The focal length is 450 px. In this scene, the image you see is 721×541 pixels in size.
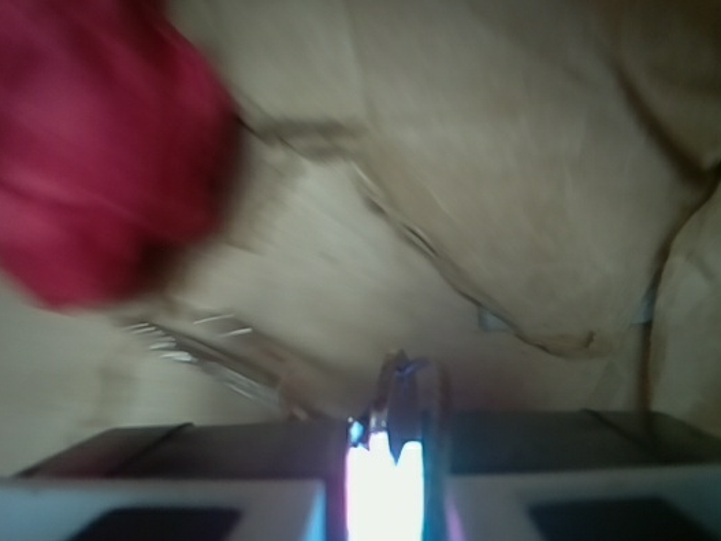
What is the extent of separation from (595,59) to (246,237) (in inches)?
3.59

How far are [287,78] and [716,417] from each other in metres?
0.116

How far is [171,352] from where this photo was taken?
0.095 meters

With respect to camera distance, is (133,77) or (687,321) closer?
(133,77)

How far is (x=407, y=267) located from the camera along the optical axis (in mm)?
100

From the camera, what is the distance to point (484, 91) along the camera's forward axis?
10.6cm

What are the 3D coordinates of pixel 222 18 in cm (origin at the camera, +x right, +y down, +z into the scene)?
(-3.1, -5.7, 10.3)

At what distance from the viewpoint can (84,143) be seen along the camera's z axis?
0.205 ft

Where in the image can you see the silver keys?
(400, 384)

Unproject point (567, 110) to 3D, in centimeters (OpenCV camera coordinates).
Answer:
(4.9, -3.8, 10.7)

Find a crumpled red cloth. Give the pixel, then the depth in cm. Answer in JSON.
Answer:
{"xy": [82, 134], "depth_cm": 6.2}

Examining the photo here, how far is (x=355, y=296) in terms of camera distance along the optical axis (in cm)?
9.9

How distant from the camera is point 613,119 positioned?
10.6cm

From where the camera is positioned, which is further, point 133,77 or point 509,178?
point 509,178

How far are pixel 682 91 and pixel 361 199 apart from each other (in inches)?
2.81

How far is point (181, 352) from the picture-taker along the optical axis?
0.311 feet

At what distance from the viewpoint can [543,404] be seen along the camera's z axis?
9.9 cm

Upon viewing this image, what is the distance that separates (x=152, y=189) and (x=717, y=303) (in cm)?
11.1
